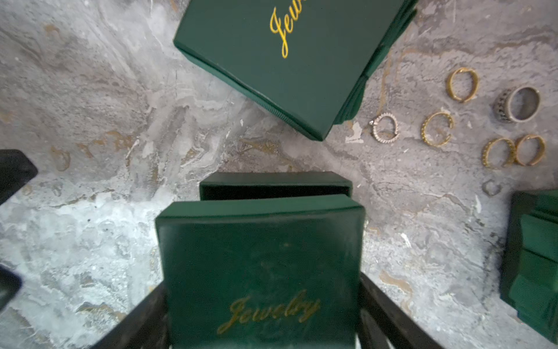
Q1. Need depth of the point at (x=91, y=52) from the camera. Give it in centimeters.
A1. Roughly 12.3cm.

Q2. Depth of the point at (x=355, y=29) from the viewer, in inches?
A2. Roughly 3.5in.

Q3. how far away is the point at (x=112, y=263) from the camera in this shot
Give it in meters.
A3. Roughly 0.145m.

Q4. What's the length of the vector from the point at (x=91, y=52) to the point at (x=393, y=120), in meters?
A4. Roughly 0.199m.

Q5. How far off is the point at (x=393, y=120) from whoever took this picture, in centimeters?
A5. Roughly 13.1cm.

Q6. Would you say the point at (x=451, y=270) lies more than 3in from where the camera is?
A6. Yes.

